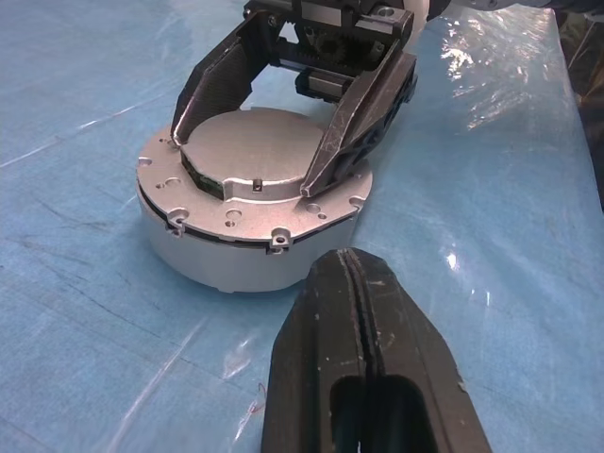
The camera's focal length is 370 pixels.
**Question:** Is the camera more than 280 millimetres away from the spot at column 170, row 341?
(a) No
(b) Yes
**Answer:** (a)

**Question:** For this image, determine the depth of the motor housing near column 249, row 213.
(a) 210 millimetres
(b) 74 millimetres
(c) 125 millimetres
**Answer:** (c)

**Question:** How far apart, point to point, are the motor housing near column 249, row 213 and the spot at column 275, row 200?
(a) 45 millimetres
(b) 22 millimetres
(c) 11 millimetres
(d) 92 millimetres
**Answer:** (c)

